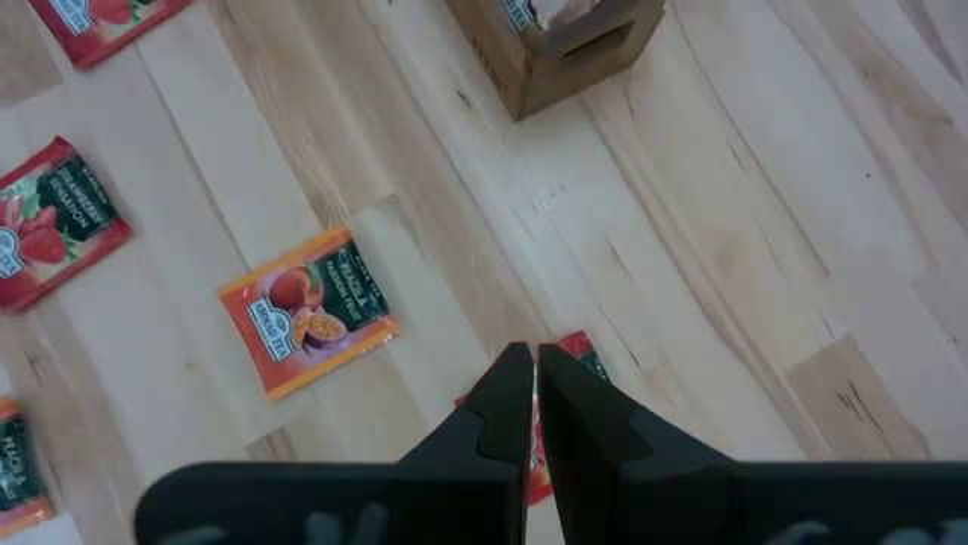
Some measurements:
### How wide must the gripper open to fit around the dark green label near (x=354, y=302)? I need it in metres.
Around 0.028 metres across.

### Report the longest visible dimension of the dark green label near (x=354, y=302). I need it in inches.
Approximately 1.6 inches.

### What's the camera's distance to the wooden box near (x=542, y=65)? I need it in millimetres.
It's about 222 millimetres away.

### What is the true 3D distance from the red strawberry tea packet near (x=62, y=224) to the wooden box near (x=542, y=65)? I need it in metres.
Looks like 0.260 metres.

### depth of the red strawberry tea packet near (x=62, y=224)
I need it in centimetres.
Looks like 25.6 centimetres.

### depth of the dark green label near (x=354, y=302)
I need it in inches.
I'd estimate 10.0 inches.

